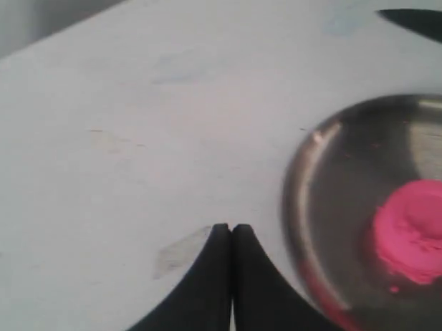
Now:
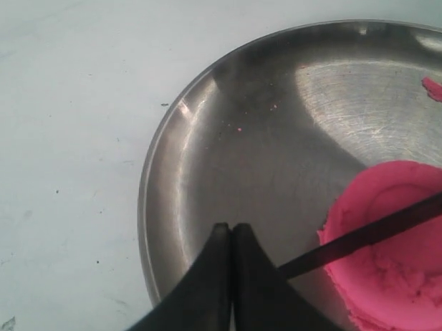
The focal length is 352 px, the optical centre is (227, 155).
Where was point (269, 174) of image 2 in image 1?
[362, 188]
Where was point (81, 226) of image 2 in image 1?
[250, 190]
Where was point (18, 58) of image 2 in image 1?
[218, 83]
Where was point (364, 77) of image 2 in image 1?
out of view
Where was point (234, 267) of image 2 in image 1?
on the gripper
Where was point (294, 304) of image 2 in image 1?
on the gripper
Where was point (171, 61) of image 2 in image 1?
[312, 101]
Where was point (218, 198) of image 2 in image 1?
[327, 194]
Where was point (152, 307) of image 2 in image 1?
[284, 239]
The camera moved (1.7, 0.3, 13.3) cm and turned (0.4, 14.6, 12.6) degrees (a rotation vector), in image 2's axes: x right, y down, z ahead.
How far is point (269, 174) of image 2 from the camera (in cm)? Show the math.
In image 1: (362, 188)
Lens distortion: small
Without the rotation = (362, 188) rotated by (-0.4, -14.6, -12.6) degrees = (271, 169)
Shift in y = 169 − 174 = -5 px, too small to triangulate
Depth by eye ≈ 17.6 cm
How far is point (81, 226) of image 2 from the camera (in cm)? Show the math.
In image 1: (250, 190)
Lens distortion: small
Without the rotation = (250, 190) rotated by (-0.4, -14.6, -12.6) degrees = (168, 197)
Shift in x = 168 − 81 = 87 px
Pixels from centre = 168 − 227 = -59 px
Depth = (focal length × move right − pixels from centre × move ahead) ÷ shift = (352 × 1.7 − (-59) × 13.3) ÷ 87 = (598.4 − (-784.7)) ÷ 87 = 1383.1 ÷ 87 = 15.9 cm
